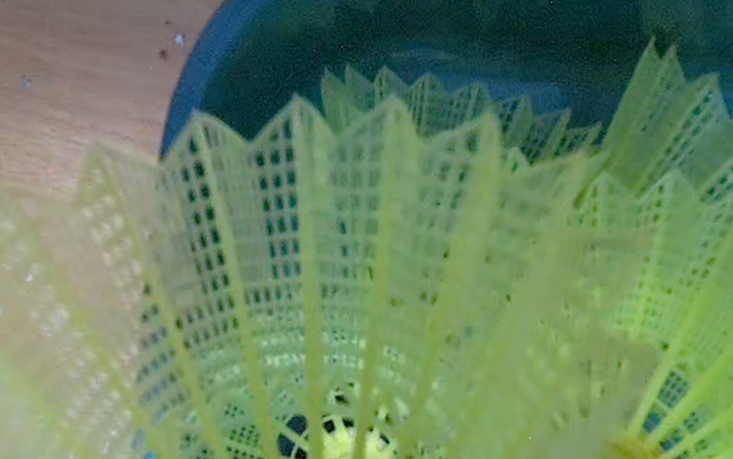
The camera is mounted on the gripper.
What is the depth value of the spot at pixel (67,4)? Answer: 0.177 m
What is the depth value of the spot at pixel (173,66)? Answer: 0.178 m
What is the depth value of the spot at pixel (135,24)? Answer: 0.178 m
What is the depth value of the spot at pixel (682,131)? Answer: 0.141 m
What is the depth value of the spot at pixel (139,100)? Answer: 0.179 m
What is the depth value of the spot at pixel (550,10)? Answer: 0.148 m
